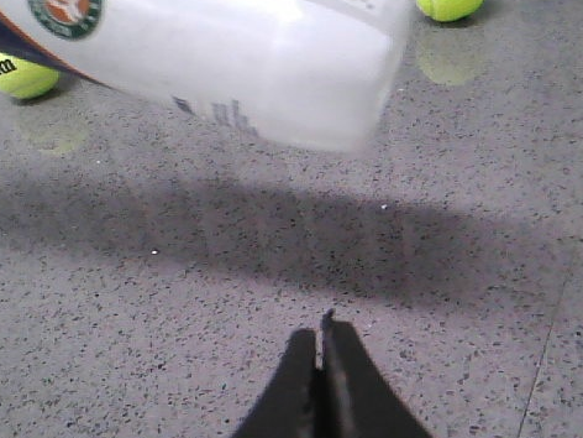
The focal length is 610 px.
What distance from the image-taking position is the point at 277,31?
7.69 inches

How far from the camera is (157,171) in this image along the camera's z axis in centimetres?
44.2

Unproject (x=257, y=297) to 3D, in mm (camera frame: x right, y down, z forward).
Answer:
(-18, 42, 328)

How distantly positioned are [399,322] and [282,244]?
0.090m

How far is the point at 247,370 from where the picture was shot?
29.2 cm

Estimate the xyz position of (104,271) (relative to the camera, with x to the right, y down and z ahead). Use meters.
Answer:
(-0.111, 0.031, 0.367)

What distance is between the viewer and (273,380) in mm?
93

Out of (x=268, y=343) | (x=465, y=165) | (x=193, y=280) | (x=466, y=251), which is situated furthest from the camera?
(x=465, y=165)

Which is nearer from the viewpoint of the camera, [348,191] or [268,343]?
[268,343]

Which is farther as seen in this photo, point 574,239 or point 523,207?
point 523,207

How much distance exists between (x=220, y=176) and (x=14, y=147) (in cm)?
19.7

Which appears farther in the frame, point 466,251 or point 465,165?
point 465,165

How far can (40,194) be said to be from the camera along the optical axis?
1.461 ft

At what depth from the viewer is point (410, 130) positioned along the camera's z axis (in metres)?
0.424

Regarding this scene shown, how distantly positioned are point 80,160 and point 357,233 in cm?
24.0

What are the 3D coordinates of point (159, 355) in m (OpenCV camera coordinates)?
(-0.066, 0.068, 0.310)

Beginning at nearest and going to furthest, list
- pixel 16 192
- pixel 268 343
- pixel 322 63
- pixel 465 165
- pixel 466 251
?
pixel 322 63, pixel 268 343, pixel 466 251, pixel 465 165, pixel 16 192

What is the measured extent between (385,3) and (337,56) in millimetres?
27

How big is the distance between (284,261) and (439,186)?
0.108 metres

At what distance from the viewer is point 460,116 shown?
0.426 m

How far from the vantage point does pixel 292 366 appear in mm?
96

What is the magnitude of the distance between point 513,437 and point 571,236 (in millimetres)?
123

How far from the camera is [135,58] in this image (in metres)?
0.219
